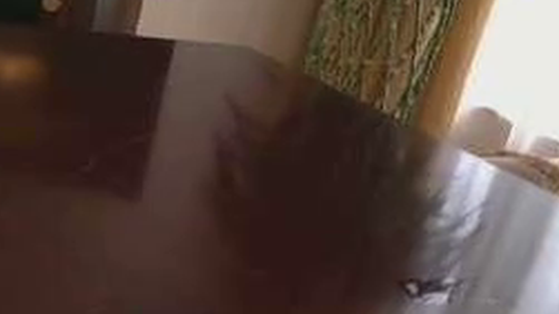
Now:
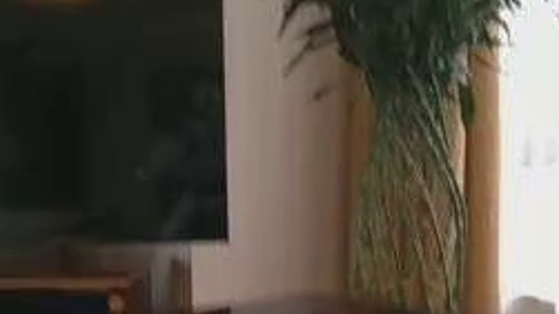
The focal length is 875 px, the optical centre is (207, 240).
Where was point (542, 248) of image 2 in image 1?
[521, 62]
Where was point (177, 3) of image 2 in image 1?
out of view
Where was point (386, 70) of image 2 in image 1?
out of view
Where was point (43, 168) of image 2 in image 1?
out of view
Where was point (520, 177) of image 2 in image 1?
out of view
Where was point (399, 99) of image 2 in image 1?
out of view
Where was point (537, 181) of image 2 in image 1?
out of view
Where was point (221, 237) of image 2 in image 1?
out of view
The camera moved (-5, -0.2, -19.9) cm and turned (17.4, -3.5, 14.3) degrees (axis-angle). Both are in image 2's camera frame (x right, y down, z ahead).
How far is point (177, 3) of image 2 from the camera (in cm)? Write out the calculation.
In image 1: out of view, so can't triangulate
Estimated depth ~ 254.1 cm
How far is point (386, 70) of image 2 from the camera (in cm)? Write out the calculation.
In image 1: out of view, so can't triangulate
Estimated depth ~ 223.1 cm
